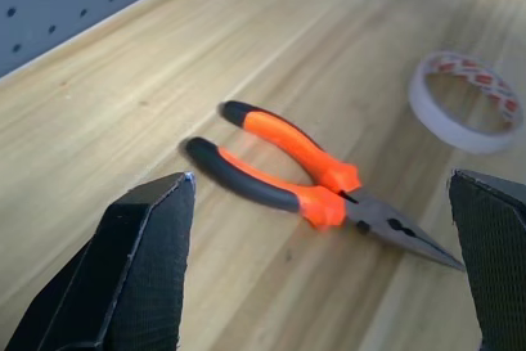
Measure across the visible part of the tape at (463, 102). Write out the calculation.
Actual span ≈ 8.5 cm
Edges: (414, 74), (516, 133)
Span in the image = √((516 - 414)² + (133 - 74)²) = 118 px
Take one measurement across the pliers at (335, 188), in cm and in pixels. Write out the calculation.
Actual span ≈ 4.1 cm
Edges: (313, 226), (349, 165)
Span in the image = √((349 - 313)² + (226 - 165)²) = 71 px
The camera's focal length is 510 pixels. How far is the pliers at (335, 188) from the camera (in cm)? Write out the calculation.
Distance from the camera = focal length × actual span / span in the image = 510 × 4.1 / 71 = 29.5 cm
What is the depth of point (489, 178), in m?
0.095
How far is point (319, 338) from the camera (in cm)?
24.5
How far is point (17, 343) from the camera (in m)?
0.062
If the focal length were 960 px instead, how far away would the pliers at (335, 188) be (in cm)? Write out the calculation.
Distance from the camera = focal length × actual span / span in the image = 960 × 4.1 / 71 = 55.4 cm
